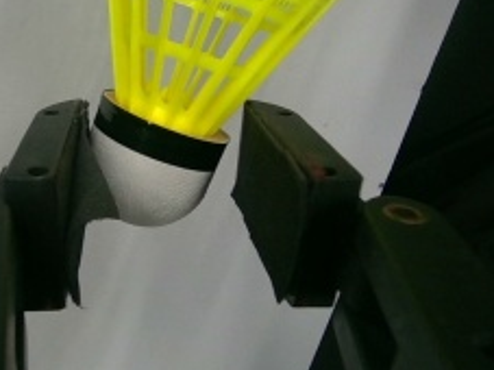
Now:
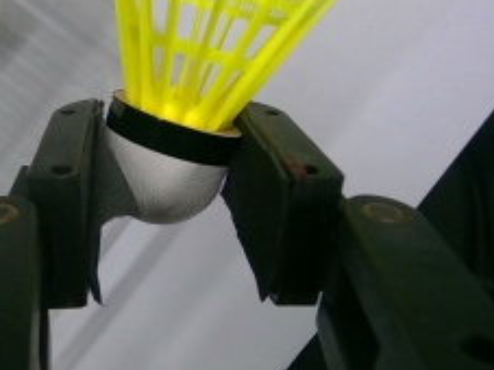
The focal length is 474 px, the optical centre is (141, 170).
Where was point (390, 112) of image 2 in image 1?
[211, 327]
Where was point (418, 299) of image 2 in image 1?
on the gripper
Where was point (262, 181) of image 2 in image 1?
on the gripper
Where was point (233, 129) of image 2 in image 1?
on the gripper
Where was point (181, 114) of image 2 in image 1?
moved
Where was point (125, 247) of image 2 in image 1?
out of view
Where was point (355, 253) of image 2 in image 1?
on the gripper
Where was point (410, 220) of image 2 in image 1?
on the gripper
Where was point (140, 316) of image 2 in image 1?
out of view
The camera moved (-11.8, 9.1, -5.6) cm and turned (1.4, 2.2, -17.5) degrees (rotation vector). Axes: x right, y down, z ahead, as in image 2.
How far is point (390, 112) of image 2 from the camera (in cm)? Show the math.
Match in image 1: (211, 327)
Lens distortion: small
Corrected for the turn = (211, 327) rotated by (-1.4, -2.2, 17.5) degrees = (141, 350)
Disparity in x = 141 − 390 = -249 px
Pixels from centre = 141 − 141 = 0 px
Depth = (focal length × move right − pixels from centre × move ahead) ÷ disparity = (474 × (-11.8) − 0 × (-5.6)) ÷ (-249) = (-5593.2 − 0) ÷ (-249) = -5593.2 ÷ (-249) = 22.5 cm
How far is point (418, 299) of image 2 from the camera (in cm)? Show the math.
Match in image 1: it moves with the camera, so can't triangulate
Estimated depth ≈ 5.9 cm
